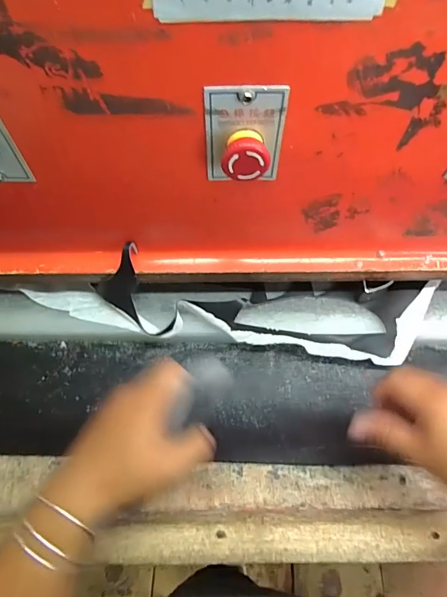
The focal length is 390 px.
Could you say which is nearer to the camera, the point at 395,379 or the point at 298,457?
the point at 395,379

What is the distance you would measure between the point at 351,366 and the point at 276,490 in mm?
175

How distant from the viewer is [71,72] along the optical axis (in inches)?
10.28

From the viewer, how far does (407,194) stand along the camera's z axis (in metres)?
0.377

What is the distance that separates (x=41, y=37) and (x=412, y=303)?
0.468m

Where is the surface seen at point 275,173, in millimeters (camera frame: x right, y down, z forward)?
(46, -110, 347)

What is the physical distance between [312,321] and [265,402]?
115 mm

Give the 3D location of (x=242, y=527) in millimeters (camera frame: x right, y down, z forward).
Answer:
(18, 218, 377)

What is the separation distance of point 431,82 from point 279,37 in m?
0.115

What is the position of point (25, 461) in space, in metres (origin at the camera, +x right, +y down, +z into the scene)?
(-0.214, 0.176, 0.426)

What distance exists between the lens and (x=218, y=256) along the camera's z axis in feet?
1.510

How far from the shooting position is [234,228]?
0.434 meters

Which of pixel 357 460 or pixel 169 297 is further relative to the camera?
pixel 169 297

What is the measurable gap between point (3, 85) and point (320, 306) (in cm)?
39.2

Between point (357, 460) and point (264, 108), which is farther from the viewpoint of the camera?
point (357, 460)

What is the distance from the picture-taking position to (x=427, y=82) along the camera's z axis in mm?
274

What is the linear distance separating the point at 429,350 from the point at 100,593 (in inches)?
42.36

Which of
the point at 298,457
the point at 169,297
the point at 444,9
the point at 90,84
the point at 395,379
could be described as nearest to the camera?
the point at 444,9

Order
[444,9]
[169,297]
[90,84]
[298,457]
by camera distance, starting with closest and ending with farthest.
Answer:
[444,9] < [90,84] < [298,457] < [169,297]

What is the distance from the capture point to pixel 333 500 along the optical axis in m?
0.419

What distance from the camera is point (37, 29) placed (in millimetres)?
236

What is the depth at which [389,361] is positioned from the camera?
1.572ft

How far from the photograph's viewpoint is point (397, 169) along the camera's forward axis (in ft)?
1.144
